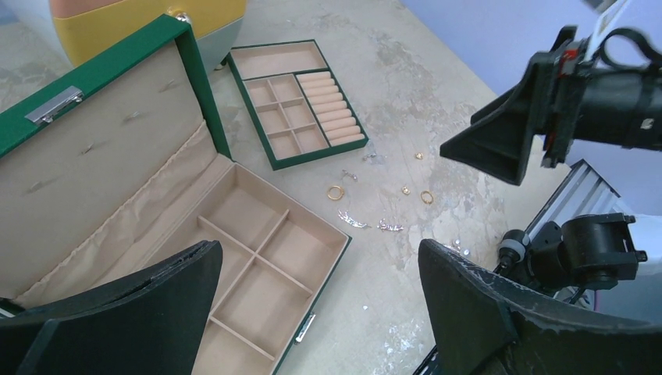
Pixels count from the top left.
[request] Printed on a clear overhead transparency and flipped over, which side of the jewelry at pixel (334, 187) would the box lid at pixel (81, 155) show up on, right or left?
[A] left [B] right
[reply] B
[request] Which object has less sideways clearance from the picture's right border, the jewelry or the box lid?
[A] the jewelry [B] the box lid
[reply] A
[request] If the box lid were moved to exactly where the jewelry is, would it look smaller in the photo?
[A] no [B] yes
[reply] B
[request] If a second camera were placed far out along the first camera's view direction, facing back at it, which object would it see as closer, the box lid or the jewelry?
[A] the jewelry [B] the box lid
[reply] A
